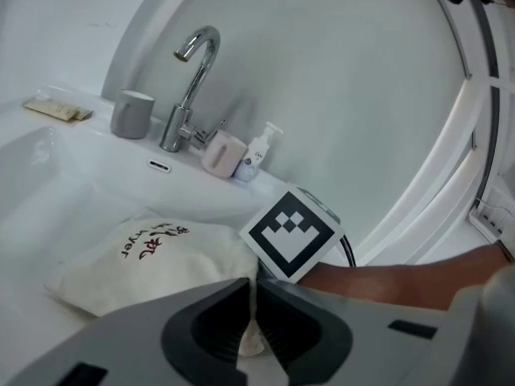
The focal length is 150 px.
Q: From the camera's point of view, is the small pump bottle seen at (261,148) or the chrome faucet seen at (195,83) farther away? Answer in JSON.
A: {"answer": "small pump bottle"}
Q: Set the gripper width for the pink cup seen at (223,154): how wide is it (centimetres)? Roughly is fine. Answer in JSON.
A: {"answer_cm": 8}
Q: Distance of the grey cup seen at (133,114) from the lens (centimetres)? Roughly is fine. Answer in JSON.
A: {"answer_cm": 24}
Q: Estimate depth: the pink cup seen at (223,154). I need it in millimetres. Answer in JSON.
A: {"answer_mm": 319}
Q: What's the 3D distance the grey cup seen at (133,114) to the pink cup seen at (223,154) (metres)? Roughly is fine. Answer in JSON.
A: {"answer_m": 0.21}
